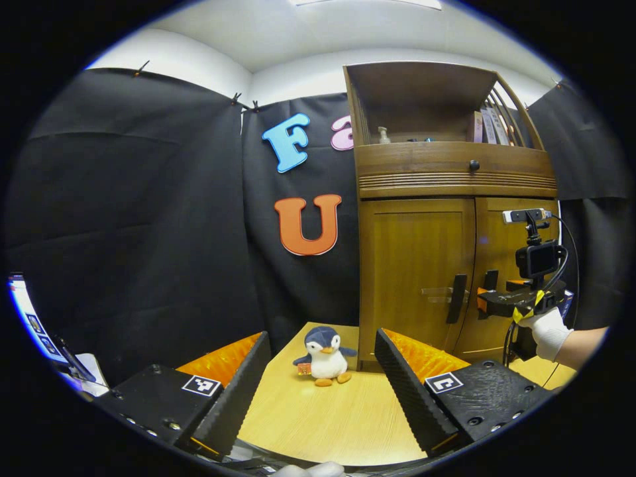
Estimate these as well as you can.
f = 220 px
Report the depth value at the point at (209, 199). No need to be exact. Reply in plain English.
It's about 30 inches away.
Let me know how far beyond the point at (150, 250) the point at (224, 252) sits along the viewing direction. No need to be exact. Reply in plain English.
11 inches, approximately.
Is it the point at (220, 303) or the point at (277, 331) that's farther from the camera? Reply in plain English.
The point at (277, 331) lies farther out.
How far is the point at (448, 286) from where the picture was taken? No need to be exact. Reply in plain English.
17 inches, roughly.
